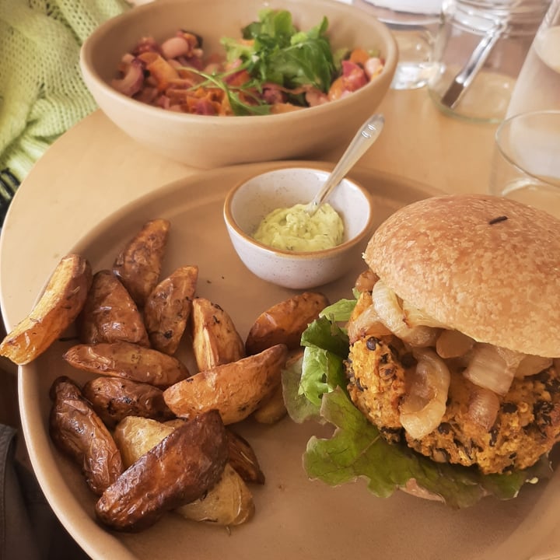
| nearer to lens (the rim of bowl seen at (299, 254) / the roasted potato wedge seen at (214, 500)) | the roasted potato wedge |
| 3D distance between the roasted potato wedge seen at (214, 500) and the green lettuce leaf seen at (364, 438) | 7.5 centimetres |
| camera-to-green lettuce leaf seen at (364, 438) distance | 39.7 centimetres |
| the small ceramic bowl seen at (290, 195) depth (from camera) | 51.6 centimetres |
